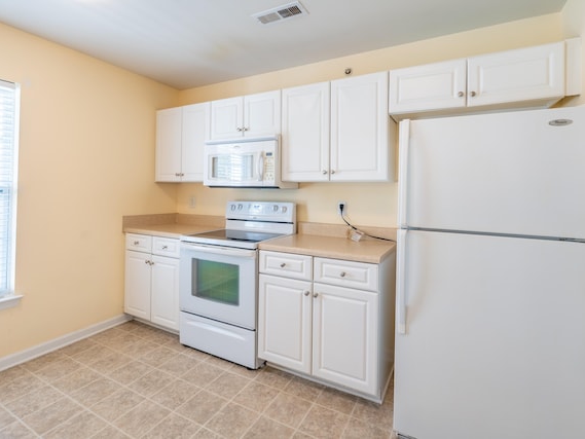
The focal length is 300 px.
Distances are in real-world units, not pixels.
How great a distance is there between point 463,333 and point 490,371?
19 cm

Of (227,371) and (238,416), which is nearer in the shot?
(238,416)

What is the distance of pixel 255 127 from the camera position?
100 inches

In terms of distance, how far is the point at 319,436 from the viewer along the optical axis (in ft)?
5.32

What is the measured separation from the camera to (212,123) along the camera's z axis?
2.78 m

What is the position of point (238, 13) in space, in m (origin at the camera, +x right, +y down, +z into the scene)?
(-0.36, -1.35, 1.98)

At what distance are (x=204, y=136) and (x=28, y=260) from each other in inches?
67.1

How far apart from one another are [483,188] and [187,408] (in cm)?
203

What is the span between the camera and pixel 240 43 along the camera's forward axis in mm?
2354

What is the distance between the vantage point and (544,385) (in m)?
1.30

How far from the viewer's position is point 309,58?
257 centimetres

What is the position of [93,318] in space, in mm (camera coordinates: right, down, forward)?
(-1818, 900, 2752)

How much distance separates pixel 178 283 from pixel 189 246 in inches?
15.7

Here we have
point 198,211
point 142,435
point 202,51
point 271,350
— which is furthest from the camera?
point 198,211

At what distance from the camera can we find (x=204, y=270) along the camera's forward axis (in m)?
2.44

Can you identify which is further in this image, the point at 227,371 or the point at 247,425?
the point at 227,371

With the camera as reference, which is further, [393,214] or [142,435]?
[393,214]

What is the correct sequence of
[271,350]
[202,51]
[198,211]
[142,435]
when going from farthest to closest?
[198,211]
[202,51]
[271,350]
[142,435]

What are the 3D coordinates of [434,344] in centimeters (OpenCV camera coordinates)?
(70, 62, 149)

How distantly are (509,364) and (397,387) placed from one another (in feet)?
1.75

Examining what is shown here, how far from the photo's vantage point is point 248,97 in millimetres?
2576

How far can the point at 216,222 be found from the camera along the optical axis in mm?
3196

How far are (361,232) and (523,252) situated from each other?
3.95ft
